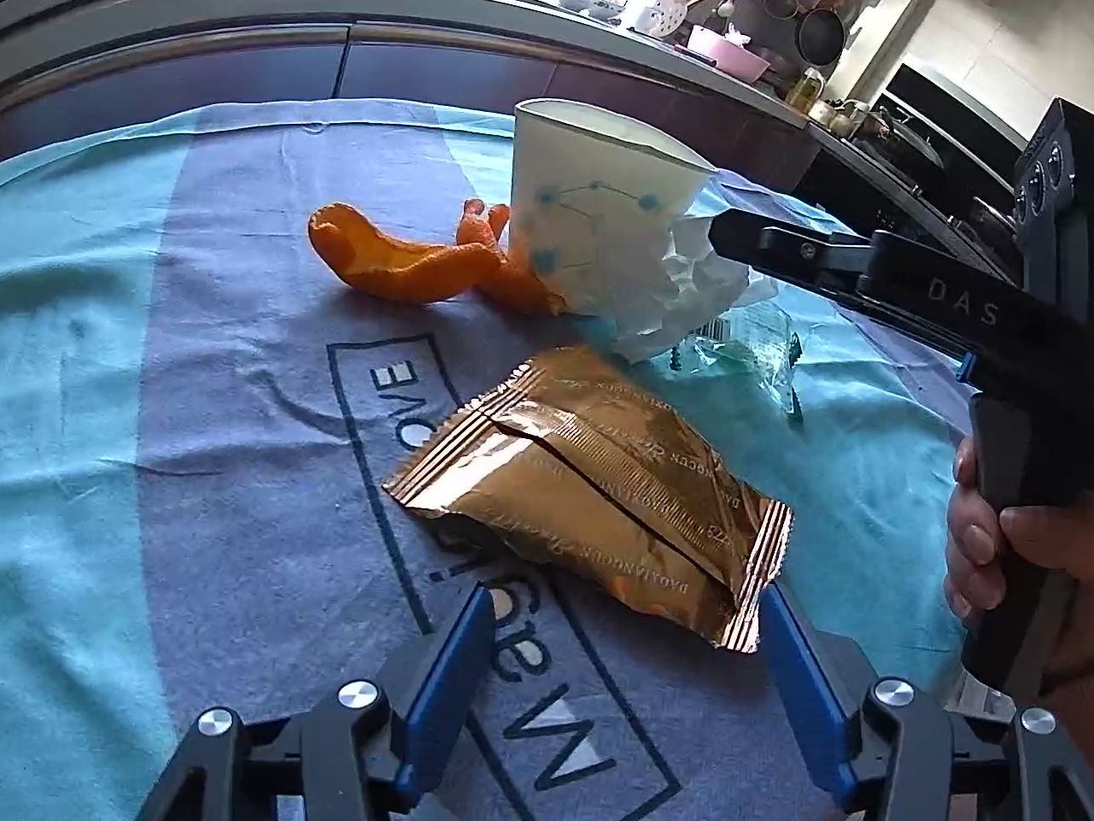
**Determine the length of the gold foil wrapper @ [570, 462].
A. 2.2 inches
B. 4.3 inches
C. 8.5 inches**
B. 4.3 inches

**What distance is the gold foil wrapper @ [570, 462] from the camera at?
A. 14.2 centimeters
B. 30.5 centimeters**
A. 14.2 centimeters

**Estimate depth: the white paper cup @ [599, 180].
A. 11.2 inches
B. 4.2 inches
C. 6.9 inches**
C. 6.9 inches

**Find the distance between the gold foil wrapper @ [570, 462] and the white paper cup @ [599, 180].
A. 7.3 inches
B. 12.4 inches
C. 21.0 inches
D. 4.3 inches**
D. 4.3 inches

